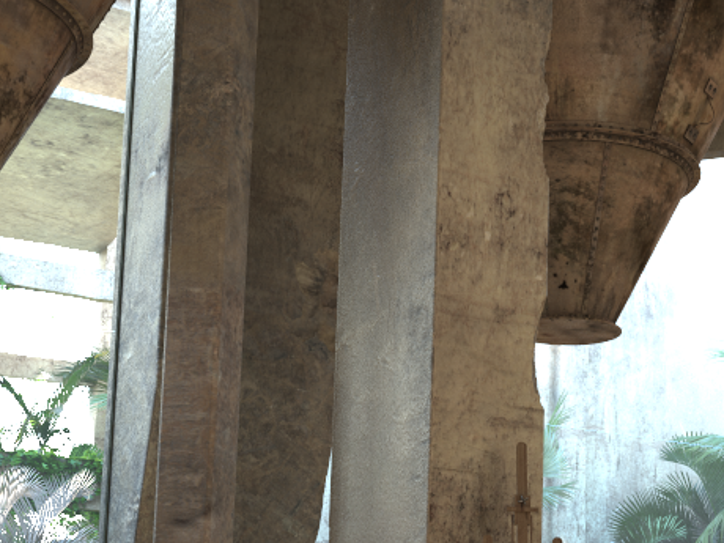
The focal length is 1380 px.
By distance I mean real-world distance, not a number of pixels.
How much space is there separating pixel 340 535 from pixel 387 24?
2653 mm

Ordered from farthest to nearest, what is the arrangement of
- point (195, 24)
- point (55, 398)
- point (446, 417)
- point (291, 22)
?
1. point (55, 398)
2. point (291, 22)
3. point (195, 24)
4. point (446, 417)

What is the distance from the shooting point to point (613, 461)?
55332mm

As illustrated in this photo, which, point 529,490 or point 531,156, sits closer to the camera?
point 529,490

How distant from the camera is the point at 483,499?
635 centimetres

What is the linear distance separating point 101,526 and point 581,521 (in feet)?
74.8

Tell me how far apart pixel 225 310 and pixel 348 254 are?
0.75 meters

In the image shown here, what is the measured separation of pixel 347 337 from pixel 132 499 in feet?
9.91

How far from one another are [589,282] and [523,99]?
3.40 metres

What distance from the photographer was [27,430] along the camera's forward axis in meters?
45.0

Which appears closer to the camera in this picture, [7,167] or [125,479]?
[125,479]

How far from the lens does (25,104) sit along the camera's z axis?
8.69m

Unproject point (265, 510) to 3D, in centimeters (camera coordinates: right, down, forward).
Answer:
(-70, 170, 984)

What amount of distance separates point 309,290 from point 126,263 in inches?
55.6

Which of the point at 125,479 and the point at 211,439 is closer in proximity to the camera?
the point at 211,439

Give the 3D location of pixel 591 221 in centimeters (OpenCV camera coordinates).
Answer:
(165, -36, 1007)

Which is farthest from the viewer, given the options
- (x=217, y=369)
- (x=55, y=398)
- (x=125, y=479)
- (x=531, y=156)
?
(x=55, y=398)

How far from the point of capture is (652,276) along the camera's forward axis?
58690mm

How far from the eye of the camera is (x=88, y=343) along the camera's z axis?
24.1 metres

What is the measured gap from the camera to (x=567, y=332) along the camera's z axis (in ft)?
34.5

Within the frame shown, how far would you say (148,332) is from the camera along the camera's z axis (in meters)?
9.82

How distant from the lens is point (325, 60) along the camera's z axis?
1070 cm

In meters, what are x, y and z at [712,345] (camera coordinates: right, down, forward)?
(15.06, 3.10, 58.90)
